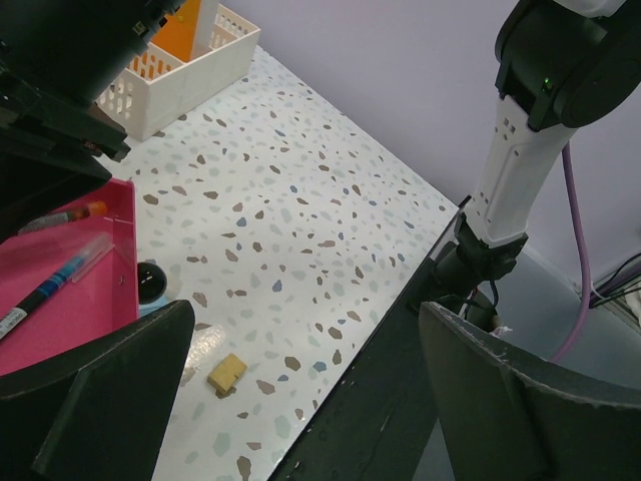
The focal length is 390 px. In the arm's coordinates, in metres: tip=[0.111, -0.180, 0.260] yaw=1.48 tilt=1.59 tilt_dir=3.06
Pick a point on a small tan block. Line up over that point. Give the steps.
Small tan block: pixel (230, 370)
Spot straight below the gripper: (189, 467)
Offset right in the picture: about 0.019 m
Offset up in the picture: about 0.083 m
Picture right, in the arm's axes = (cos(yaw), sin(yaw)) = (cos(1.48), sin(1.48)) = (0.091, 0.996)
Picture up, in the arm's axes = (-sin(yaw), cos(yaw)) = (-0.996, 0.091)
Move = offset right * picture right + offset up * picture up = 0.019 * (0.091, 0.996) + 0.083 * (-0.996, 0.091) = (-0.081, 0.026) m
Target = tip + move = (0.111, -0.180) + (-0.081, 0.026) = (0.030, -0.154) m
Length of the move = sqrt((-0.081)^2 + 0.026^2) = 0.085 m
Lined up before moving (within 0.02 m)? 0.085 >= 0.02, so no
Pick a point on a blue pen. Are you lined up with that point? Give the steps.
Blue pen: pixel (83, 261)
Spot straight below the gripper: (189, 467)
Offset right in the picture: about -0.114 m
Offset up in the picture: about 0.093 m
Picture right, in the arm's axes = (cos(yaw), sin(yaw)) = (cos(1.48), sin(1.48)) = (0.091, 0.996)
Picture up, in the arm's axes = (-sin(yaw), cos(yaw)) = (-0.996, 0.091)
Move = offset right * picture right + offset up * picture up = -0.114 * (0.091, 0.996) + 0.093 * (-0.996, 0.091) = (-0.103, -0.105) m
Target = tip + move = (0.111, -0.180) + (-0.103, -0.105) = (0.008, -0.285) m
Length of the move = sqrt((-0.103)^2 + (-0.105)^2) = 0.147 m
Lined up (within 0.02 m)? 0.147 >= 0.02, so no
